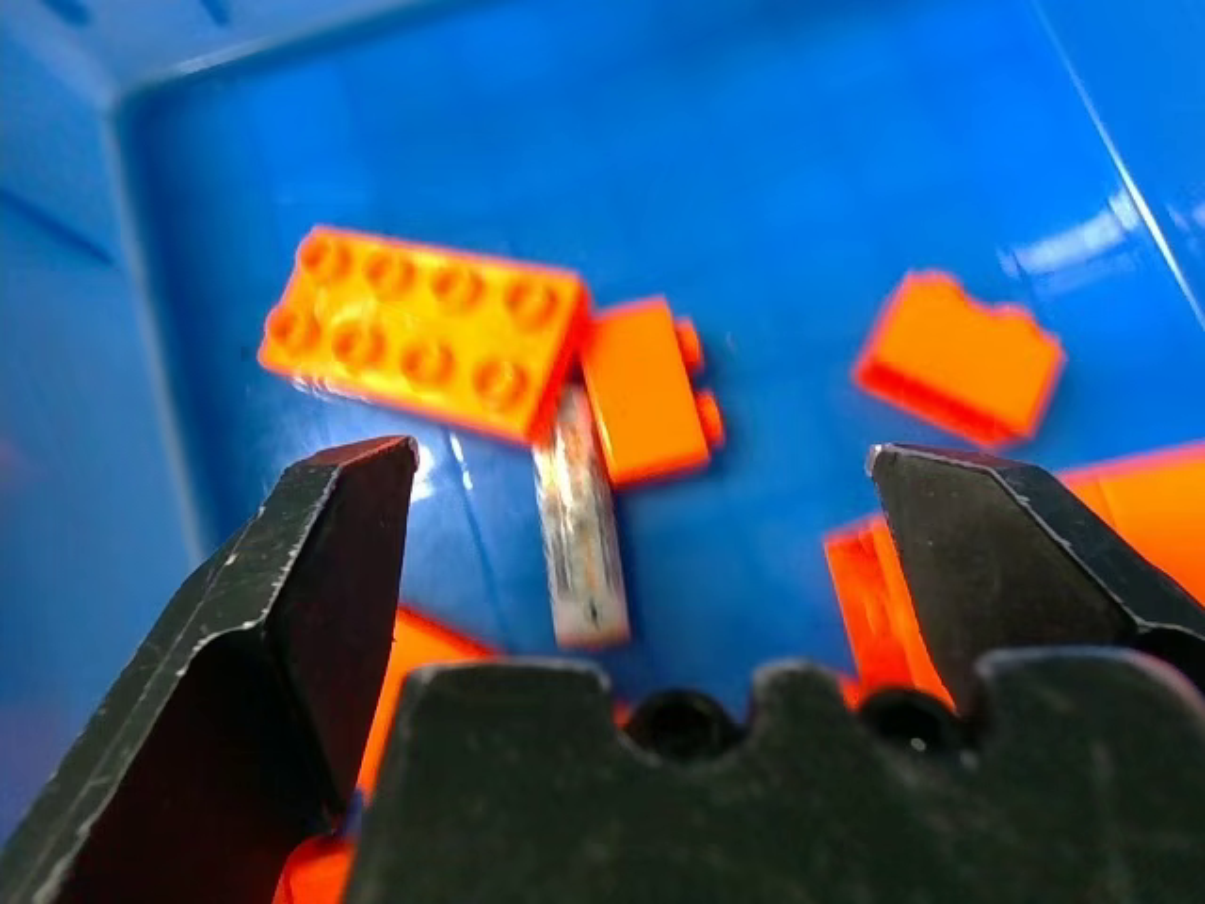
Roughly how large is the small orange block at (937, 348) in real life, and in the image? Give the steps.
Real size ≈ 3.1 cm
Opposite edges: (877, 321), (1047, 399)
Size in pixels = sqrt((1047 - 877)^2 + (399 - 321)^2) = 187 px
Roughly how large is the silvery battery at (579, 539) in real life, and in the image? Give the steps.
Real size ≈ 4.2 cm
Opposite edges: (561, 397), (594, 645)
Size in pixels = sqrt((594 - 561)^2 + (645 - 397)^2) = 250 px
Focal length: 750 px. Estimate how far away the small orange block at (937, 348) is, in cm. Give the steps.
Depth = focal length * real size / size in pixels = 750 * 3.1 / 187 = 12.4 cm
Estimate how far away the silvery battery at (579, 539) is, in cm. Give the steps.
Depth = focal length * real size / size in pixels = 750 * 4.2 / 250 = 12.6 cm
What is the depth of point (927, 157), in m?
0.155
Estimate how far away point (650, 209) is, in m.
0.155
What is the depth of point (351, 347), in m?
0.131
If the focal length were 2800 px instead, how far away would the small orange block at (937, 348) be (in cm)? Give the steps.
Depth = focal length * real size / size in pixels = 2800 * 3.1 / 187 = 46.4 cm
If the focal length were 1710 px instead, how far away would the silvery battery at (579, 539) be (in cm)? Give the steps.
Depth = focal length * real size / size in pixels = 1710 * 4.2 / 250 = 28.7 cm
